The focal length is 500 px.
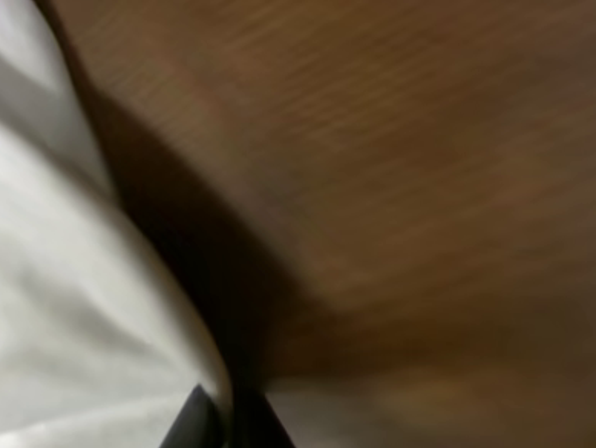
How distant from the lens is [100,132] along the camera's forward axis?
4.06 inches

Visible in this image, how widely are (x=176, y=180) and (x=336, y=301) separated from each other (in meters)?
0.04

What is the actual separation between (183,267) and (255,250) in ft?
0.06

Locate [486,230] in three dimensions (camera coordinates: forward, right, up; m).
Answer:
(0.089, 0.032, -0.001)

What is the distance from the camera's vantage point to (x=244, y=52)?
0.306 feet

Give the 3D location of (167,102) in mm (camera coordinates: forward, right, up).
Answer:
(99, -27, 25)

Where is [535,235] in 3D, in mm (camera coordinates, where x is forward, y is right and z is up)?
(88, 39, -2)

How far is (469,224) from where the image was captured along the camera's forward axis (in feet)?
0.29

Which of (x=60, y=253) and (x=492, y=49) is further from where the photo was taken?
(x=60, y=253)

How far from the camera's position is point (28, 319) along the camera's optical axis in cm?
11.1

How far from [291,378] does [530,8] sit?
0.256ft

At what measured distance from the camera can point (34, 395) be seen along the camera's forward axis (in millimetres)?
114

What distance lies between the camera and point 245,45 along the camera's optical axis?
0.305 ft

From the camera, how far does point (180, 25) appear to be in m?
0.10

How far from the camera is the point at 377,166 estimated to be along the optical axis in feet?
0.30

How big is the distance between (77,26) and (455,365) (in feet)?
0.33

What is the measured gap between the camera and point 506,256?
0.09 metres

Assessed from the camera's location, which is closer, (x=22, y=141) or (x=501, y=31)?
(x=501, y=31)

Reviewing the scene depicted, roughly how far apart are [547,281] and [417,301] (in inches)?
0.83

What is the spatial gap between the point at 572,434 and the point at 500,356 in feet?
0.06
